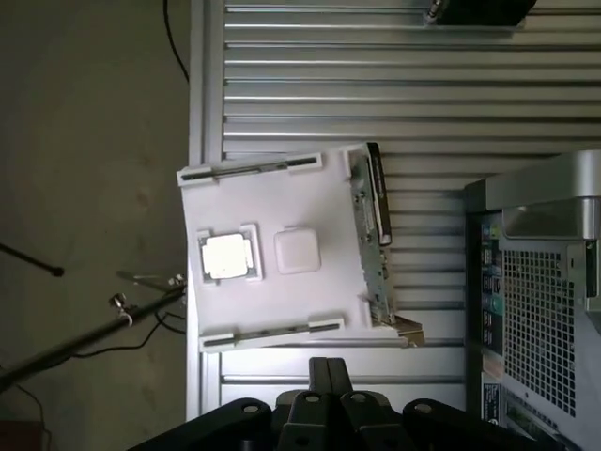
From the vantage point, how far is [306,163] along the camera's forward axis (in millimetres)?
367

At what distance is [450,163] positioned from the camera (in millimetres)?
397

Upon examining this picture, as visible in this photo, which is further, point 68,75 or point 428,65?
point 68,75

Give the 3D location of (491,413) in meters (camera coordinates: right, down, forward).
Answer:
(0.195, 0.188, 0.372)

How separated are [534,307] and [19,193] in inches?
61.62

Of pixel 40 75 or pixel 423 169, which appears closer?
pixel 423 169

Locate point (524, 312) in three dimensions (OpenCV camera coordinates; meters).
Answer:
(0.189, 0.070, 0.309)

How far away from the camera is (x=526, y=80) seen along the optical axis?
39.7 cm

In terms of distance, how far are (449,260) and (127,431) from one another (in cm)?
130.7

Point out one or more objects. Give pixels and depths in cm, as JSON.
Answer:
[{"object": "ram", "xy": [373, 225], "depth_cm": 31.5}, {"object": "computer case", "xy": [549, 281], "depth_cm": 27.3}, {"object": "square chip", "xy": [229, 255], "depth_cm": 37.4}, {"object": "white tray", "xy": [281, 203], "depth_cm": 38.8}, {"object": "ribbed metal worktop", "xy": [423, 95], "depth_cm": 39.9}]

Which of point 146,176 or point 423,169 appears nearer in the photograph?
point 423,169

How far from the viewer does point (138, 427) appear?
124.2 cm

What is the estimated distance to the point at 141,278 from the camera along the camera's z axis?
1233mm

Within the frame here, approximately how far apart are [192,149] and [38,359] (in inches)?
10.38

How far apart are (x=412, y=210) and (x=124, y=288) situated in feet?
3.778

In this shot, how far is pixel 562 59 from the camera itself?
15.63 inches

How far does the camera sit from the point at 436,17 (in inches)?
15.16

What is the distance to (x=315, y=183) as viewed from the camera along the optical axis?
1.270 ft
